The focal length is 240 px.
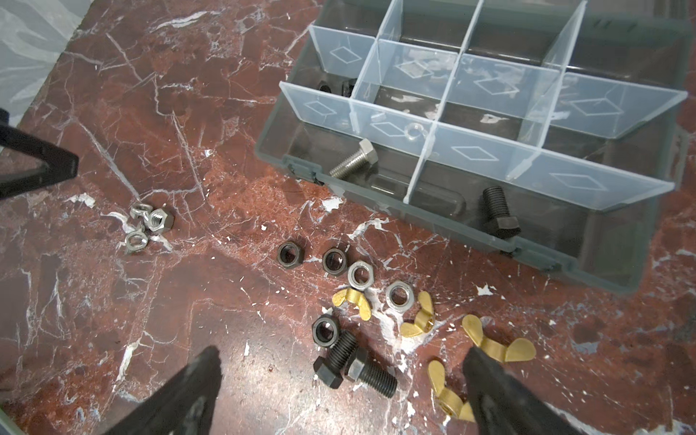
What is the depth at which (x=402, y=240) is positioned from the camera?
0.233m

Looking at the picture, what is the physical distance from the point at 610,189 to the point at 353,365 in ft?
0.726

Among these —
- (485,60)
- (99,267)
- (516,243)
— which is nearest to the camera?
(516,243)

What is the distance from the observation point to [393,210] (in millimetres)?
218

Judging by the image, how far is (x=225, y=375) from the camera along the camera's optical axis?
0.238m

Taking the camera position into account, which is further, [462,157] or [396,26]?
[396,26]

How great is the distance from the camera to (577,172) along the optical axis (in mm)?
170

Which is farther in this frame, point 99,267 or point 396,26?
point 99,267

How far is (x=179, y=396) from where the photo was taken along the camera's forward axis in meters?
0.071

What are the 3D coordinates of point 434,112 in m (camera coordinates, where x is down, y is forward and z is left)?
(-0.102, 0.252, -0.098)

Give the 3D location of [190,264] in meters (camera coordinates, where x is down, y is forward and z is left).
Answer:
(0.047, 0.274, 0.166)

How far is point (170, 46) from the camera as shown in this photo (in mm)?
365

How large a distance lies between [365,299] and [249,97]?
0.268m

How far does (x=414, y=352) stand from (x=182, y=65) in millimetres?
446

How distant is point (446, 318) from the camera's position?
211 millimetres

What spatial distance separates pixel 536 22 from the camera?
0.215 metres

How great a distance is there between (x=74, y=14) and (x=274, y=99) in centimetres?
51.5

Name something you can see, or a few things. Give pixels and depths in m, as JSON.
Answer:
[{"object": "shiny silver hex bolt", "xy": [353, 160], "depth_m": 0.241}, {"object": "dark grey plastic organiser case", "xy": [587, 259], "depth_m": 0.193}, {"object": "black bolt", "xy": [498, 210], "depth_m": 0.203}]
